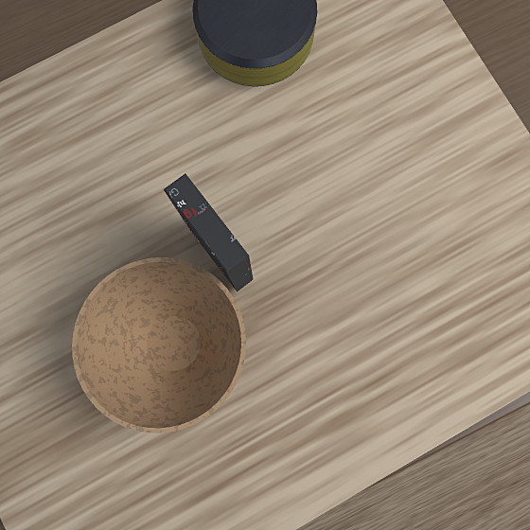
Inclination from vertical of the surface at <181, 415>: 20 deg
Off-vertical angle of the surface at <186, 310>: 42 deg
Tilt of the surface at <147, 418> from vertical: 18 deg
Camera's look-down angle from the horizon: 82 deg
